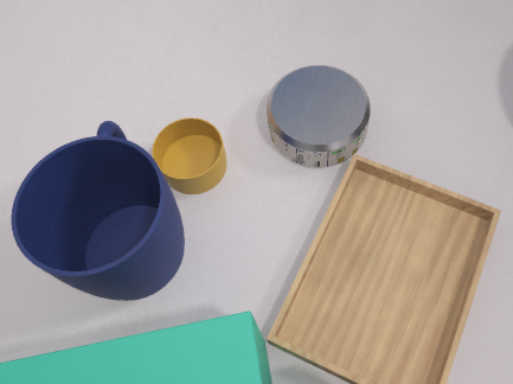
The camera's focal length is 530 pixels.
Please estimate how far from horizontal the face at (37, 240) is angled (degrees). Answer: 89
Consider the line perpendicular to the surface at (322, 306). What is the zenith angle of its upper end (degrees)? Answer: 0
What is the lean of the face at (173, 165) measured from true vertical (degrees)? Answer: 90
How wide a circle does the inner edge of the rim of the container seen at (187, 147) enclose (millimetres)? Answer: 54
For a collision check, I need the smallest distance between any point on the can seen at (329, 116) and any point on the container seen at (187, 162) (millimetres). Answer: 40
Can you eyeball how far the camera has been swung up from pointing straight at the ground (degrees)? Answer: 25
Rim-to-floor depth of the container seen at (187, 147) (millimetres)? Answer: 25
